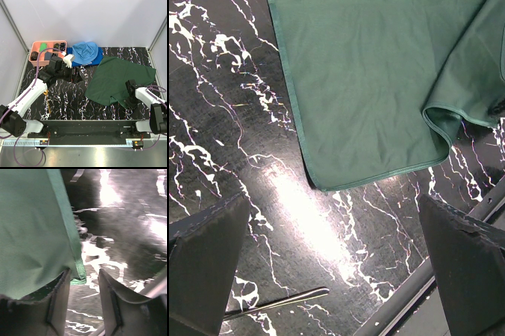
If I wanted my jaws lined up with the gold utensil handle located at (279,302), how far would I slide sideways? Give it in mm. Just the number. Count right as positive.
-68
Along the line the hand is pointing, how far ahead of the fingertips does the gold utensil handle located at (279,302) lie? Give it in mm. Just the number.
12
